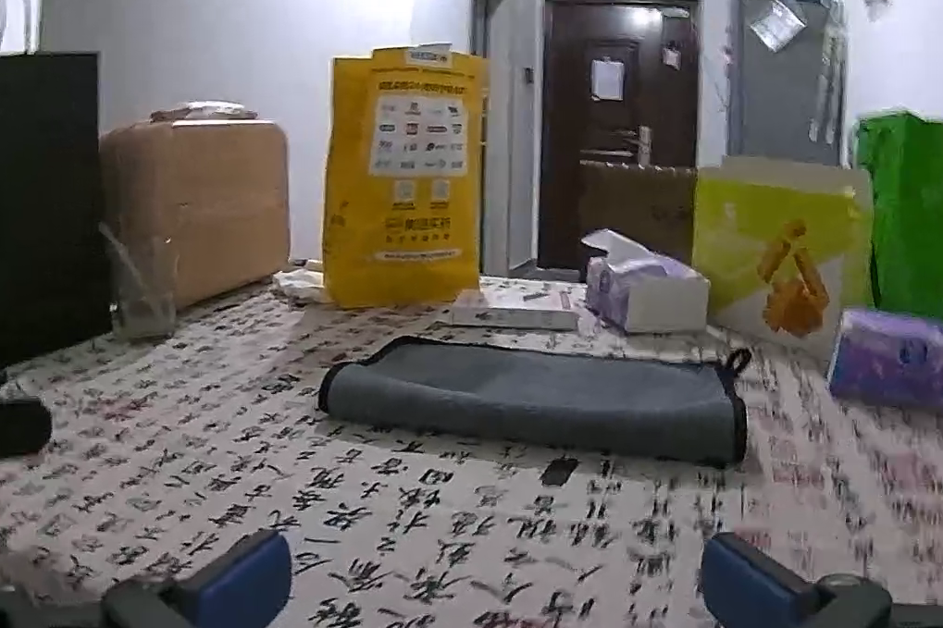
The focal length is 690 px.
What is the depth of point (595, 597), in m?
0.294
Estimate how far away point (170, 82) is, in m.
3.207
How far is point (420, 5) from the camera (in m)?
2.927
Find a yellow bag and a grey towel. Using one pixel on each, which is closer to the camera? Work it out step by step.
Yellow bag: pixel (402, 201), depth ≈ 75.6 cm
Grey towel: pixel (571, 401), depth ≈ 47.4 cm
Compare the depths: 47.4 < 75.6
Answer: grey towel
